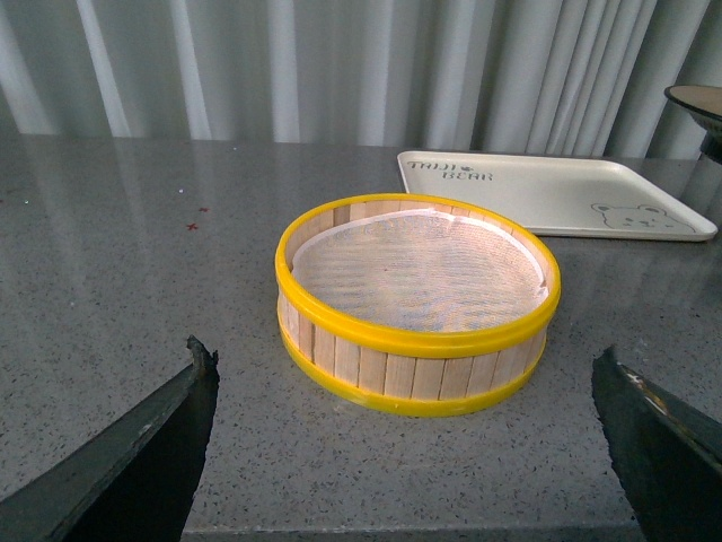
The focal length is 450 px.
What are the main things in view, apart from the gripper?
Round yellow-edged container, white bear tray, dish-like object, curtain, speckled tabletop
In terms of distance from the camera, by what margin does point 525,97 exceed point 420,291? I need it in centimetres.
35.9
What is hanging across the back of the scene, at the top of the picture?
Curtain
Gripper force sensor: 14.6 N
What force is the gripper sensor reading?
The gripper force sensor reads 14.6 N.
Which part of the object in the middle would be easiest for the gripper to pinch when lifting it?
Rim
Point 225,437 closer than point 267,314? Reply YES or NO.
YES
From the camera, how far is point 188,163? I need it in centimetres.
69.8
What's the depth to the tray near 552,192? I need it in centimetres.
66.2
